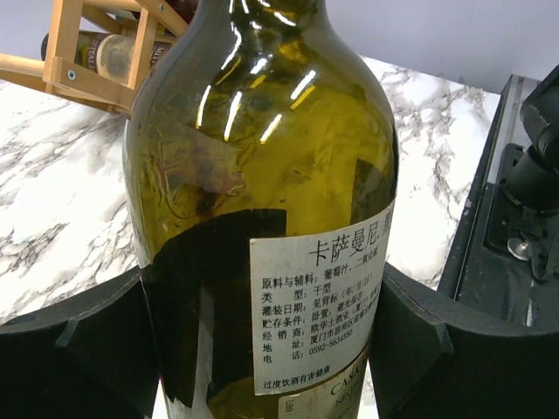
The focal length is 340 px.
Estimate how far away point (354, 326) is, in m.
0.088
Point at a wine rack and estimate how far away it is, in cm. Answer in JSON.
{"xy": [57, 76], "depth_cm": 27.0}
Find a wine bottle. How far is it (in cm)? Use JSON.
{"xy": [260, 152], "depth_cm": 6.5}
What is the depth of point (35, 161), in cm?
44.2
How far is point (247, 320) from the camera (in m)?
0.075
